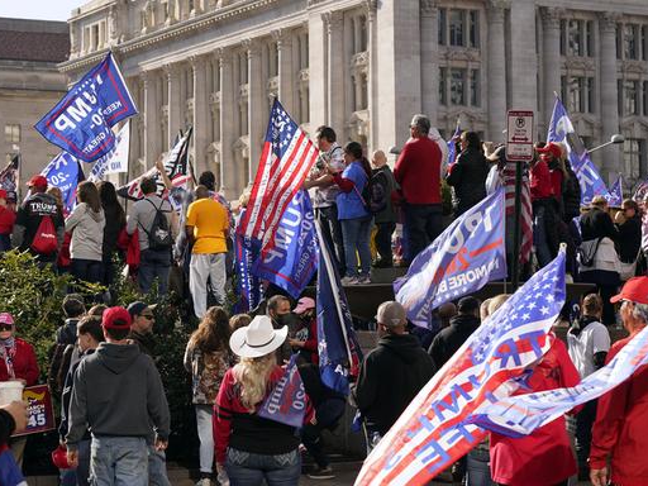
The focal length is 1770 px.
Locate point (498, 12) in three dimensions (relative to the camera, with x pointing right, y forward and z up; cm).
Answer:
(770, 7860, 1022)

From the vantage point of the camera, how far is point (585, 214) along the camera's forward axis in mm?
21001

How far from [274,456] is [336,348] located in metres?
2.97

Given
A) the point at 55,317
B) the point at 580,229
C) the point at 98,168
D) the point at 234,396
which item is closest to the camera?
the point at 234,396

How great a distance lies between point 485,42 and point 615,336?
6015 centimetres

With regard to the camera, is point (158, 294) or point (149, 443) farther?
point (158, 294)

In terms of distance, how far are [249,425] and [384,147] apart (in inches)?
2539

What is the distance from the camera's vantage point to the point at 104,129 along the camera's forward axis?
22.1 m

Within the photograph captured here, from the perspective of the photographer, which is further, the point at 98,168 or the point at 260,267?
the point at 98,168

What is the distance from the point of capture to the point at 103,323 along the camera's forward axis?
37.3ft

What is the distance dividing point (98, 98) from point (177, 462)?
7614 mm

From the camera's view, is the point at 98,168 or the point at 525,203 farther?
the point at 98,168

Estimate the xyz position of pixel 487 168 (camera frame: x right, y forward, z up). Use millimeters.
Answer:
(1835, 19898, 829)

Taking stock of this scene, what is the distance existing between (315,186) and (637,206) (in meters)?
4.68

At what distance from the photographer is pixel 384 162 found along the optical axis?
19.3m

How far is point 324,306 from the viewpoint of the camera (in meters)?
13.6

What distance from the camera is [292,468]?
35.8 ft

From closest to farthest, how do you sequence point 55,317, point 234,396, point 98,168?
point 234,396 → point 55,317 → point 98,168

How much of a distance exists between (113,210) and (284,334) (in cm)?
842

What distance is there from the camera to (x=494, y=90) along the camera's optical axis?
77.9 meters

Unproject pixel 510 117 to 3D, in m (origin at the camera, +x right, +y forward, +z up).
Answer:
(1.74, 16.60, 1.18)

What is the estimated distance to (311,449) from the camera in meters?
15.3

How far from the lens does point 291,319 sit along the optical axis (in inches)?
599
